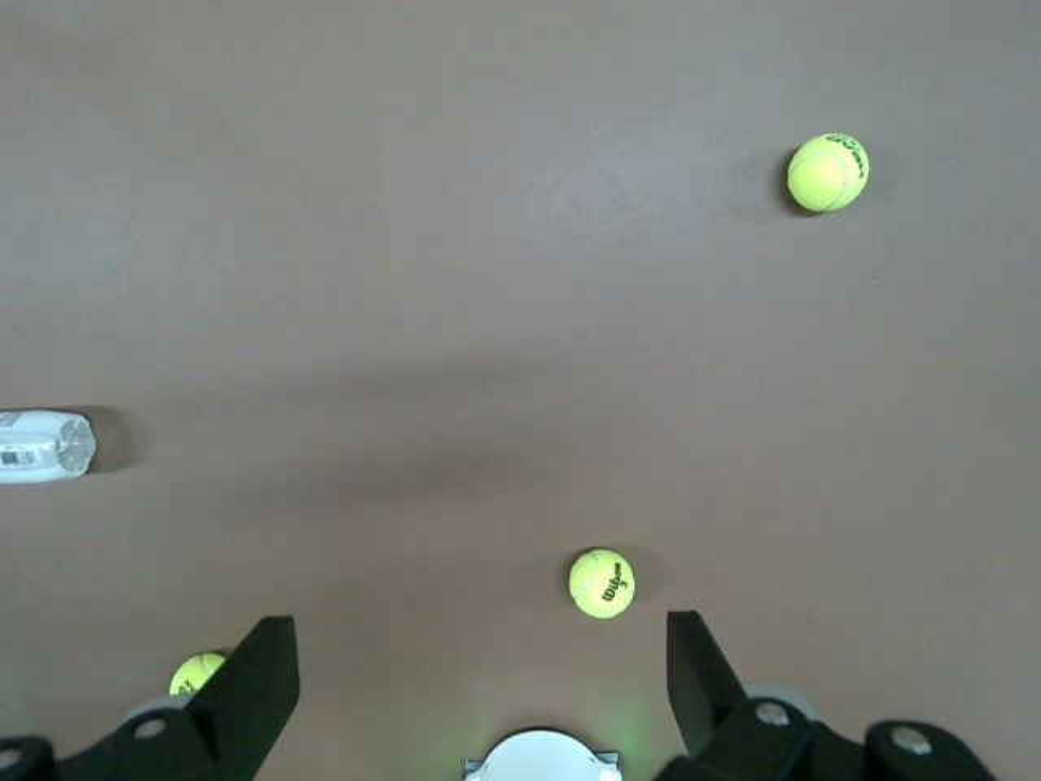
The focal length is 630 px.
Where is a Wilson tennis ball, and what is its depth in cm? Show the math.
Position in the image: (830, 170)
Edges: (828, 134), (828, 210)
Size in pixels = 210 - 134 = 76 px
Physical size: about 6.6 cm
Depth = focal length * physical size / size in pixels = 630 * 6.6 / 76 = 54.7 cm
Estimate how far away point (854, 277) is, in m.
0.618
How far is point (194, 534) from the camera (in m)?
0.706
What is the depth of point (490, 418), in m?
0.663
